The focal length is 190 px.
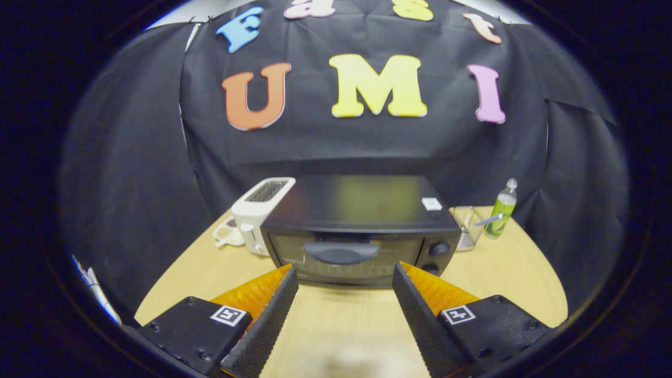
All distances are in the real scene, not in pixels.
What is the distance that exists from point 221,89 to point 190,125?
0.833ft

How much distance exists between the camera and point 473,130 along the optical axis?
62.2 cm

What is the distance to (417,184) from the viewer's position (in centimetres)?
41.0

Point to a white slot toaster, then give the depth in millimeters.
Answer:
(258,211), 391 millimeters

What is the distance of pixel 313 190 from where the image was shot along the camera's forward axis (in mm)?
421

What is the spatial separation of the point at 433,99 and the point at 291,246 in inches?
29.87

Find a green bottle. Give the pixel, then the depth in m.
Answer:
[502,209], 0.391 m

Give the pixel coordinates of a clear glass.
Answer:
(467, 230)

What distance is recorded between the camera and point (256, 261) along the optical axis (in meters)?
0.430

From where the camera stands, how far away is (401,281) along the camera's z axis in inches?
4.64

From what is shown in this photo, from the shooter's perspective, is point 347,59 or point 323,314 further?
point 347,59

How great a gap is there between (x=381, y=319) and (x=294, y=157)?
0.692 meters

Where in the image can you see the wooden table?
[514, 274]

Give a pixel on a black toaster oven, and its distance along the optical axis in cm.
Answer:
[359, 230], 27.2 cm

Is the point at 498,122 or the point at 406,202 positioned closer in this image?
the point at 406,202

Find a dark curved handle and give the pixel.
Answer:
(340,252)

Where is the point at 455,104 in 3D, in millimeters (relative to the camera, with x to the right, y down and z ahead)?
(478, -402, 595)

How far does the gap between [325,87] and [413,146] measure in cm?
43.6

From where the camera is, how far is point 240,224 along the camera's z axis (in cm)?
40.8

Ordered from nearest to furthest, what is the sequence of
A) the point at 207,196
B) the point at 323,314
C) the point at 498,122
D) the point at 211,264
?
1. the point at 323,314
2. the point at 211,264
3. the point at 498,122
4. the point at 207,196

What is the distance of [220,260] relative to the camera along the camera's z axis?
424 mm

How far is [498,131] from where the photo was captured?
1.964ft

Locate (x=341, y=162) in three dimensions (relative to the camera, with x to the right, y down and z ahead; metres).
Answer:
(0.023, -0.120, 0.743)
